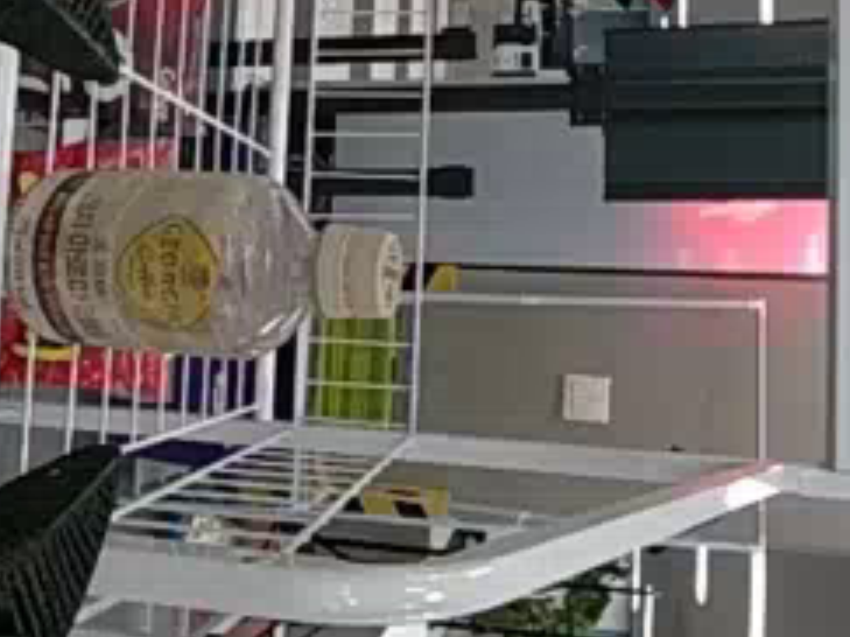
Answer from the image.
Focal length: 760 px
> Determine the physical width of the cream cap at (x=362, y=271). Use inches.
1.2in
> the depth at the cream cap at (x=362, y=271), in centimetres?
24.0cm
